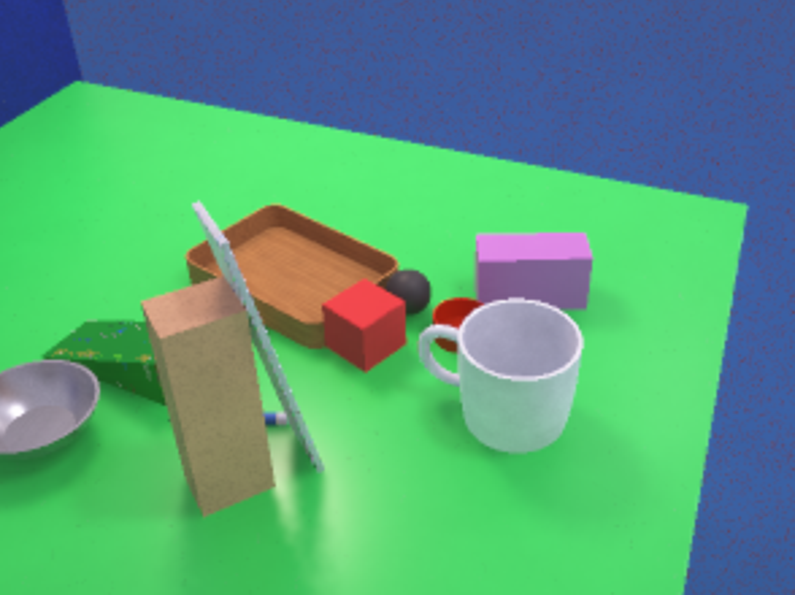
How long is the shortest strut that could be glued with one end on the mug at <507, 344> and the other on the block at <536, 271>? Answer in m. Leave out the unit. 0.087
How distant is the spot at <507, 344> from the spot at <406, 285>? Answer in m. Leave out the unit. 0.117
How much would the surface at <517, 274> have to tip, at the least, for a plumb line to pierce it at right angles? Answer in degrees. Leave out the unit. 88
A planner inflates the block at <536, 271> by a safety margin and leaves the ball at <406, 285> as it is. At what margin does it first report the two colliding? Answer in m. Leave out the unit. 0.043
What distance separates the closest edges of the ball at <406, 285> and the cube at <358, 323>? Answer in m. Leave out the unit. 0.016
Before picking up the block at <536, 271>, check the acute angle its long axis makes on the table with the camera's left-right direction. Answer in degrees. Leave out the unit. 0
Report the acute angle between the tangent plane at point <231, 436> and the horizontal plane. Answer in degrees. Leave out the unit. 90
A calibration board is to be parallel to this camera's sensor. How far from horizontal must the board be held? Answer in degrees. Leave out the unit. 52
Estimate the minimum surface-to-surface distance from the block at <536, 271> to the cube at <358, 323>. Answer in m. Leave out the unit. 0.080
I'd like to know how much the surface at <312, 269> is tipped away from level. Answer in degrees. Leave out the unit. 0
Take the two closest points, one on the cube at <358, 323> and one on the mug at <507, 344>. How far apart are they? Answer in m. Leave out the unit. 0.045
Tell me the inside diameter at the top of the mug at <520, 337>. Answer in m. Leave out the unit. 0.089
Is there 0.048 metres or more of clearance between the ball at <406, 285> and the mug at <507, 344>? Yes
